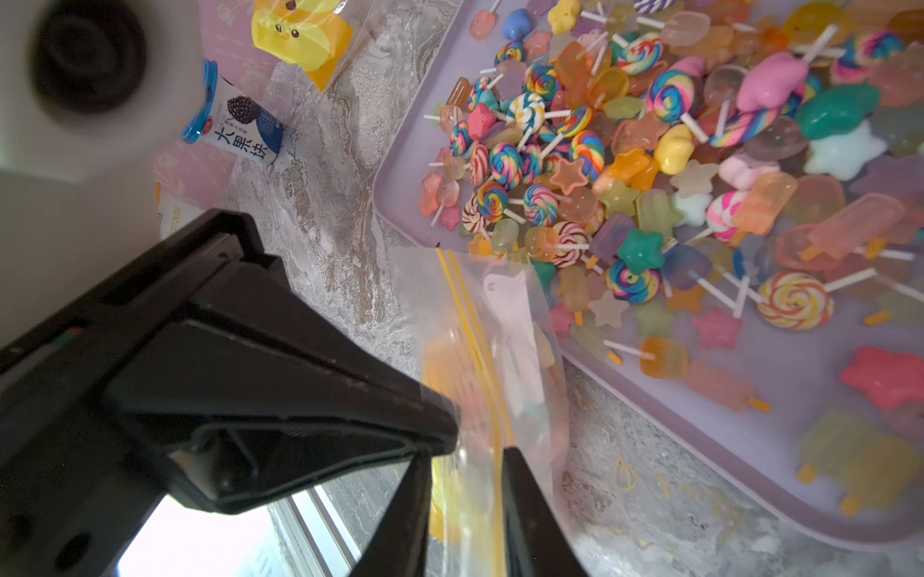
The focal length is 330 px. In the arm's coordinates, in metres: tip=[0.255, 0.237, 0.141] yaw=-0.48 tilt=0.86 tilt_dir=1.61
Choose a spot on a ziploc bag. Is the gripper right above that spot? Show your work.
Ziploc bag: at (306, 31)
Where the gripper would land: (476, 462)
Error right in the image ≈ -0.239 m
Error up in the image ≈ 0.365 m
Image right, in the arm's axes = (cos(yaw), sin(yaw)) = (cos(-0.48), sin(-0.48)) = (0.887, -0.462)
Image up, in the arm's axes = (-sin(yaw), cos(yaw)) = (0.462, 0.887)
Move = error right · image right + error up · image up = -0.239 · (0.887, -0.462) + 0.365 · (0.462, 0.887) = (-0.043, 0.434) m
Goal = tip + move = (0.255, 0.237) + (-0.043, 0.434) = (0.212, 0.671) m
Distance to move = √((-0.043)² + 0.434²) = 0.436 m
Lined up (within 0.02 m)? 0.436 ≥ 0.02, so no
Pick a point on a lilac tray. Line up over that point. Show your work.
Lilac tray: at (794, 363)
Where the gripper would land: (476, 462)
Error right in the image ≈ 0.109 m
Error up in the image ≈ 0.030 m
Image right, in the arm's axes = (cos(yaw), sin(yaw)) = (cos(-0.48), sin(-0.48)) = (0.887, -0.462)
Image up, in the arm's axes = (-sin(yaw), cos(yaw)) = (0.462, 0.887)
Move = error right · image right + error up · image up = 0.109 · (0.887, -0.462) + 0.030 · (0.462, 0.887) = (0.111, -0.024) m
Goal = tip + move = (0.255, 0.237) + (0.111, -0.024) = (0.366, 0.213) m
Distance to move = √(0.111² + (-0.024)²) = 0.114 m
Lined up before the move (within 0.02 m)? 0.114 ≥ 0.02, so no
